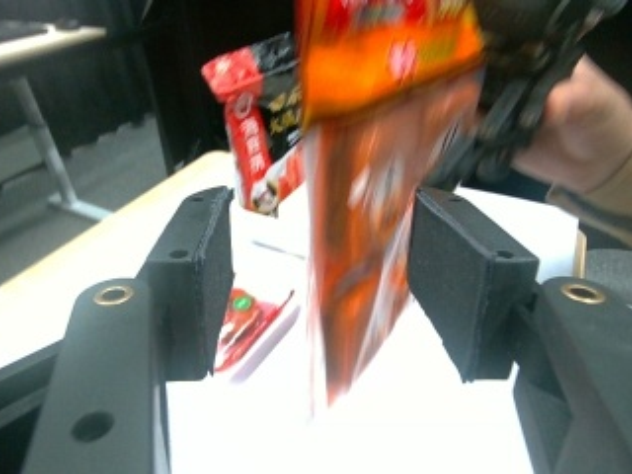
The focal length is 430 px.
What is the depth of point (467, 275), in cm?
8.4
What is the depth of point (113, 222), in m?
0.590
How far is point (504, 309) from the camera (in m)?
0.080
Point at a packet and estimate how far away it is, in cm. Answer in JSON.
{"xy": [251, 78], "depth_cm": 41.0}
